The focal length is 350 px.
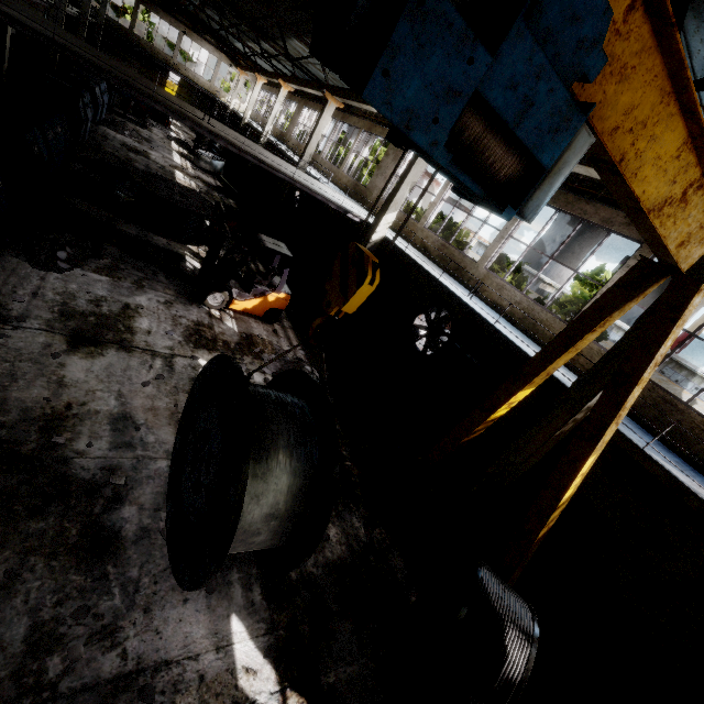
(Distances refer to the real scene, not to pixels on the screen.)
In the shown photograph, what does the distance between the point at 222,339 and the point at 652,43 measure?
915 cm

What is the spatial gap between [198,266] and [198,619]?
35.0ft

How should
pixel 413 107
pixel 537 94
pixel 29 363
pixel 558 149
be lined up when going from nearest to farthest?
pixel 413 107 → pixel 537 94 → pixel 558 149 → pixel 29 363

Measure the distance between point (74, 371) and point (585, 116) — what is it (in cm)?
781

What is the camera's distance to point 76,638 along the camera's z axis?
368 centimetres

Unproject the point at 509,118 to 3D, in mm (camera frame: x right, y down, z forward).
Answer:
(953, -1411, 2125)

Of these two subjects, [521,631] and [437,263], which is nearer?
[521,631]

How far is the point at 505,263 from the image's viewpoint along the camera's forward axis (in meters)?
30.5

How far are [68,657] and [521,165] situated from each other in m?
6.05

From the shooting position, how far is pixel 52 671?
342 cm

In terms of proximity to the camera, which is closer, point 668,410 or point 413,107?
point 413,107

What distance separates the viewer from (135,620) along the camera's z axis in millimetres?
4031

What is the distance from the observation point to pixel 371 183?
1931 cm

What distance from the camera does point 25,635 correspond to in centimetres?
352

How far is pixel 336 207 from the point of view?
13586 millimetres

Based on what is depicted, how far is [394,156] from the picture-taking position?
1812 cm

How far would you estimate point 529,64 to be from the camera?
77.7 inches

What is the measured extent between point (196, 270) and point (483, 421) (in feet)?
33.6

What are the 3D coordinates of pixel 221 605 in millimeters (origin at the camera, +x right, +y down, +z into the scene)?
(-1701, 3309, 4594)

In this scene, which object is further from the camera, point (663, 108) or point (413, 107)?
point (663, 108)

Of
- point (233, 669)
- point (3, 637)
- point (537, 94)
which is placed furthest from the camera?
point (233, 669)

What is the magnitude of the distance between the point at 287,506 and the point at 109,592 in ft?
9.49

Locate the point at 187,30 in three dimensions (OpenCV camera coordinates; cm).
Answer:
(-1755, -3433, 3756)
